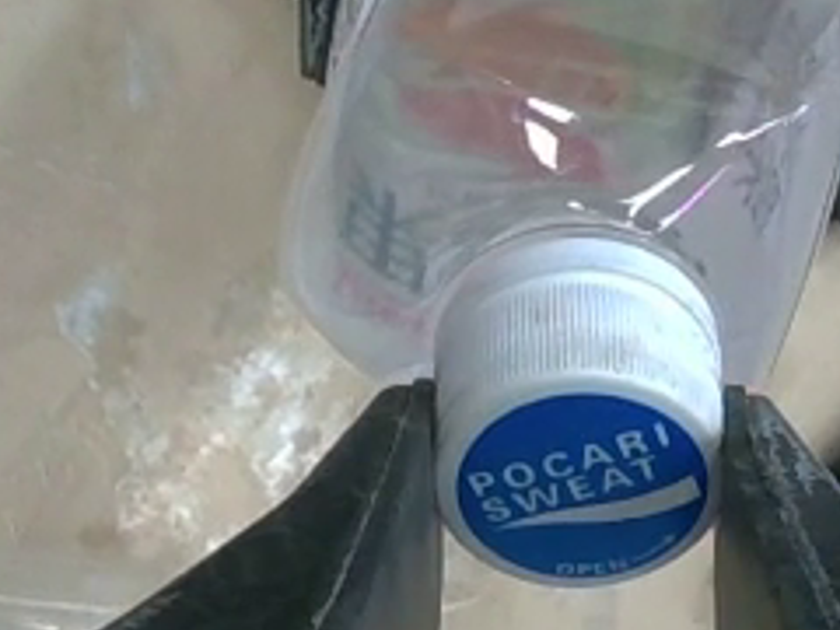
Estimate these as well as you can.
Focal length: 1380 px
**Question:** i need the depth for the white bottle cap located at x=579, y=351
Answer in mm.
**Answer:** ~131 mm

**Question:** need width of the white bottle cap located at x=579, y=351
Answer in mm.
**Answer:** ~28 mm

